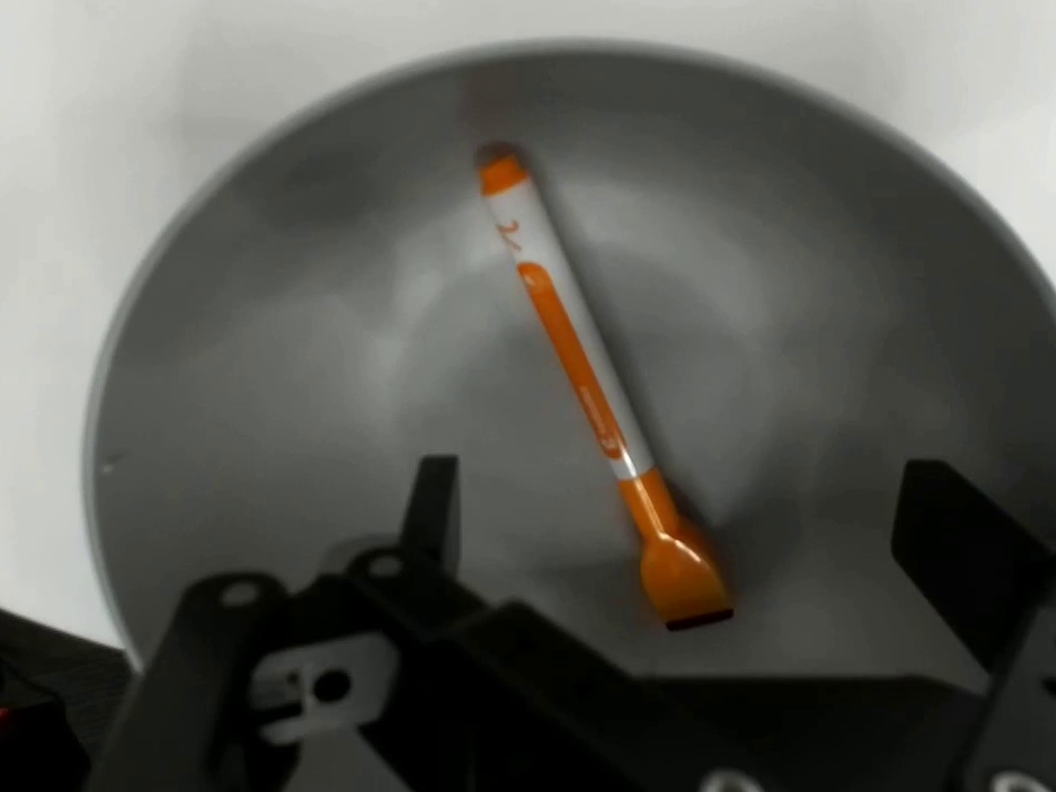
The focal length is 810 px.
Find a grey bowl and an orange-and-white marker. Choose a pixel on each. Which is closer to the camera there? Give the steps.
Grey bowl: at (839, 333), depth ≈ 16.3 cm
Orange-and-white marker: at (686, 590), depth ≈ 18.4 cm
Comparison: 16.3 < 18.4
Closer: grey bowl
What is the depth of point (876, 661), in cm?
16.4
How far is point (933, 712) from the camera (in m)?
0.089
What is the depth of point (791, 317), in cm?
16.9
